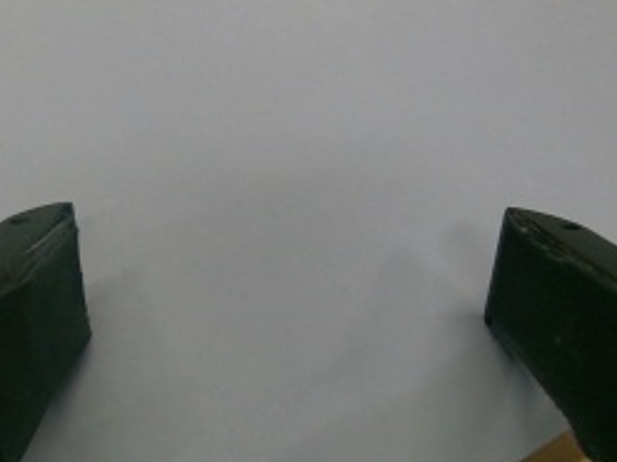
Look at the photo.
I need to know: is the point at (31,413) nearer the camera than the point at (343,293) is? yep
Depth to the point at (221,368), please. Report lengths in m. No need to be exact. about 0.10 m
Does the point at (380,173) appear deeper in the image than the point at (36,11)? nope
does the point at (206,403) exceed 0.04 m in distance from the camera yep
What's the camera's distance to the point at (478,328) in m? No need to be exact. about 0.11 m
